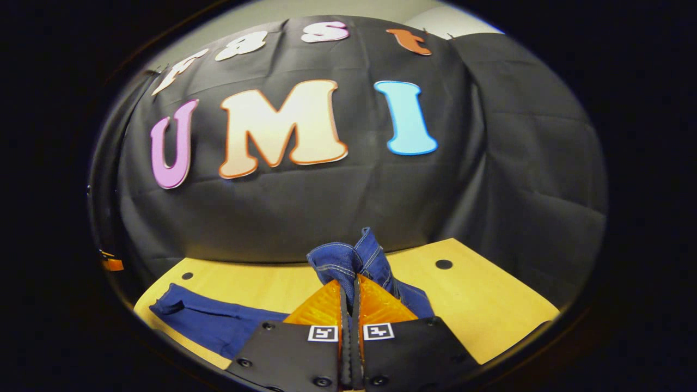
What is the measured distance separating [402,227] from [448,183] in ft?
0.846

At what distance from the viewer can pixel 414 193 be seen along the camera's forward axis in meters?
0.554

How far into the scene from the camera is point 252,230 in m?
0.496

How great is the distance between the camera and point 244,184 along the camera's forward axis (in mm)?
455

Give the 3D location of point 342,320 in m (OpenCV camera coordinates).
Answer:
(-0.004, 0.073, 0.072)

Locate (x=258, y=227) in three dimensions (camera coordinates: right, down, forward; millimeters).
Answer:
(-290, 99, 499)

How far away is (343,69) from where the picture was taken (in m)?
0.432

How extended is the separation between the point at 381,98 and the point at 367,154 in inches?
9.00

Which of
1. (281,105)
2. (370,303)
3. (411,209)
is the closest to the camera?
(370,303)

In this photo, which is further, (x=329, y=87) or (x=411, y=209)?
(x=411, y=209)

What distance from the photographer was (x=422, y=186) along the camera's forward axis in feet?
1.817

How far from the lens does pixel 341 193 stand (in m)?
0.516

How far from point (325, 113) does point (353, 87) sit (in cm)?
14.7

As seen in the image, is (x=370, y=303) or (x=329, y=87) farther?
(x=329, y=87)

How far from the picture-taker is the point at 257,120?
41.5 centimetres

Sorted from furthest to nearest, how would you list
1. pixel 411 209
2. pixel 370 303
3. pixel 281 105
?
pixel 411 209 → pixel 281 105 → pixel 370 303

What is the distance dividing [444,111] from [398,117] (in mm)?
226

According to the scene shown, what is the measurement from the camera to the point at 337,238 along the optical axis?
548 mm

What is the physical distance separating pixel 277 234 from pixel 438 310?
0.500 metres

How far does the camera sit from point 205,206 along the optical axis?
44.0cm

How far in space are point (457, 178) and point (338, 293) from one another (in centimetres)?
64.9

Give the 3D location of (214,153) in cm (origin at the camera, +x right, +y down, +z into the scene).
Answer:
(-43.1, -17.0, 41.0)
